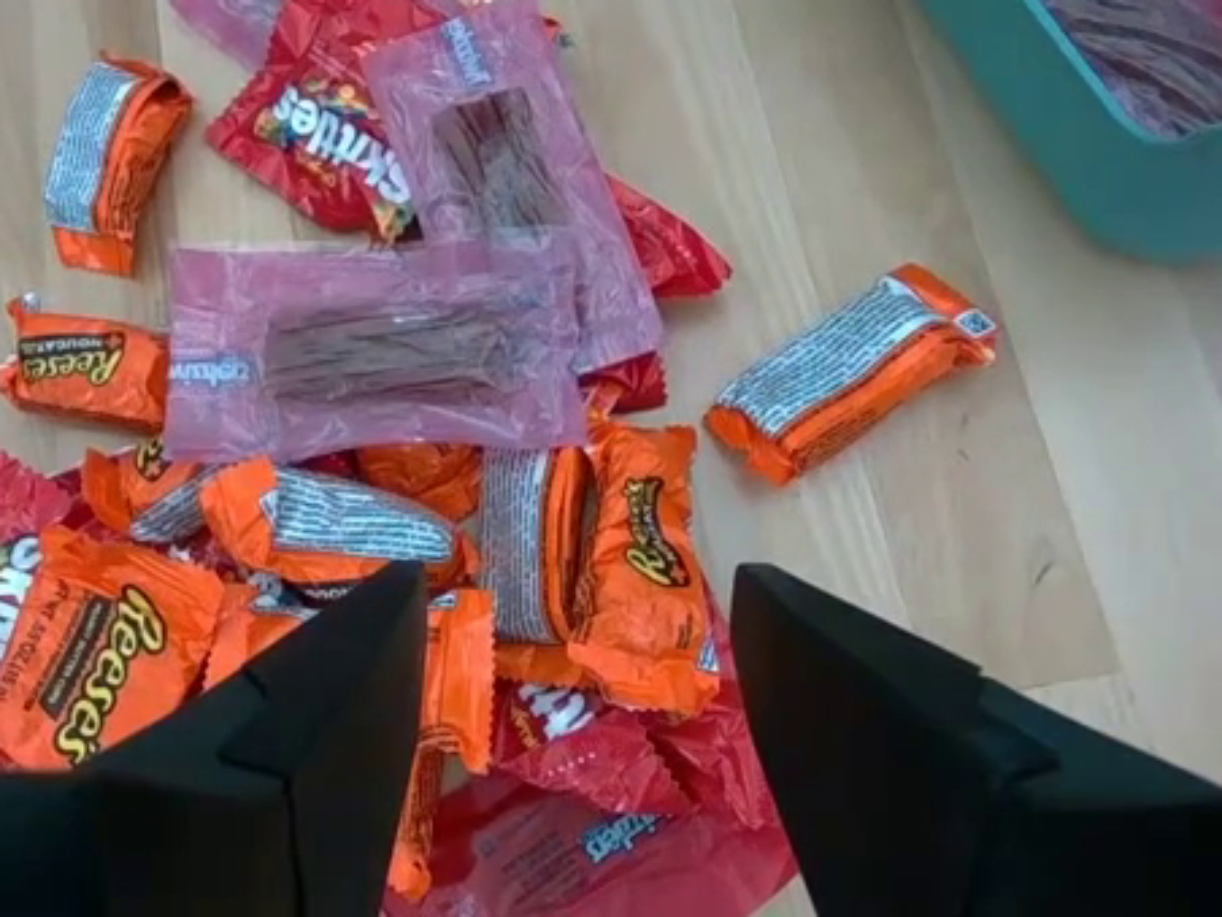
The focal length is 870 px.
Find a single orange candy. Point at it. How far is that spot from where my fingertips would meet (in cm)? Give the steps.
Where the fingertips would meet: pixel (587, 587), depth: about 10.9 cm
Single orange candy: pixel (847, 363), depth: about 22.7 cm
Forward = object depth - fingertip depth = 22.7 - 10.9 = 11.8 cm
Right of the fingertips: about 8.0 cm
Down from the fingertips: about -3.8 cm
Straight-line distance = sqrt(forward^2 + right^2 + down^2) = sqrt(11.8^2 + 8.0^2 + (-3.8)^2) = 14.8 cm
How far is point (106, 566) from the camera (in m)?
0.229
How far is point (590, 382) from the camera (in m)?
0.236
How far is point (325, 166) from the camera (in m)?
0.263
